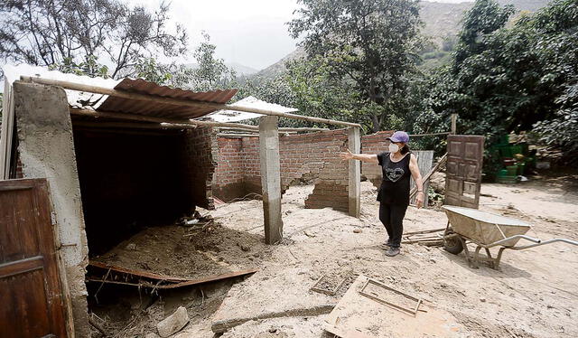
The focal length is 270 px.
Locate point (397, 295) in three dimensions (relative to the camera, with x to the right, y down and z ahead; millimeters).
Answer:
(1101, 1284, 2707)

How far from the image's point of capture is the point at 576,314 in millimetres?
2766

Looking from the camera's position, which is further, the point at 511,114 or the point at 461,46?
the point at 461,46

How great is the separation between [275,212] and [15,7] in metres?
14.9

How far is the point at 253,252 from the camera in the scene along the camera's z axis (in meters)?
4.19

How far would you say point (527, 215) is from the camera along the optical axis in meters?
6.44

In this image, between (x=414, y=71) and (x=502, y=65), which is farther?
(x=414, y=71)

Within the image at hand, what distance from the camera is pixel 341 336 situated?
2.12 m

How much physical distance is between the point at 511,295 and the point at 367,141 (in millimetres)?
4746

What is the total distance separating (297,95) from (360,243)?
9.28 meters

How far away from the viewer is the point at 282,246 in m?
4.30

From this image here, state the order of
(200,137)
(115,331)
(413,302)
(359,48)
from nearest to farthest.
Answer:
(413,302), (115,331), (200,137), (359,48)

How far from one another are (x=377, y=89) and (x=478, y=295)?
12127mm

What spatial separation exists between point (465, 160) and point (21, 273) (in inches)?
311

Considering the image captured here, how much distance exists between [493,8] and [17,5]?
19498 mm

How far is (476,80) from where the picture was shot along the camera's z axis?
10367 mm

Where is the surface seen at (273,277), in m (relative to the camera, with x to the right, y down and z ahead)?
(-0.20, 1.38, 3.39)

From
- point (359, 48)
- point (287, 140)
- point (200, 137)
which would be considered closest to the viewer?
point (200, 137)

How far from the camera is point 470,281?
3.33 meters

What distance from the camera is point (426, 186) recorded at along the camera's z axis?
7395mm

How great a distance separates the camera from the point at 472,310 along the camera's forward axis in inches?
106

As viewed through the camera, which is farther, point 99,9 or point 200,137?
point 99,9

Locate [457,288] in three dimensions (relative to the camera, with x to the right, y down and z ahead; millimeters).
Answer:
(1953, 1388, 3102)
